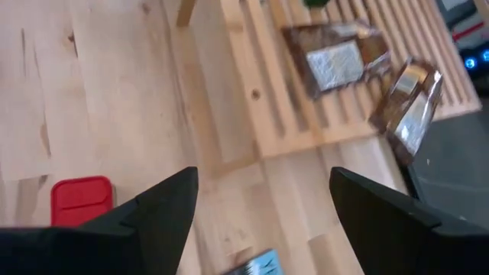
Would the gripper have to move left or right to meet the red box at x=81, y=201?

Left, I think.

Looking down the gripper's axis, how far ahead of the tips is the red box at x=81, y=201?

About 88 millimetres.

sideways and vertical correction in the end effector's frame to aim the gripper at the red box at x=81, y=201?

Move 155 millimetres left and 75 millimetres down.

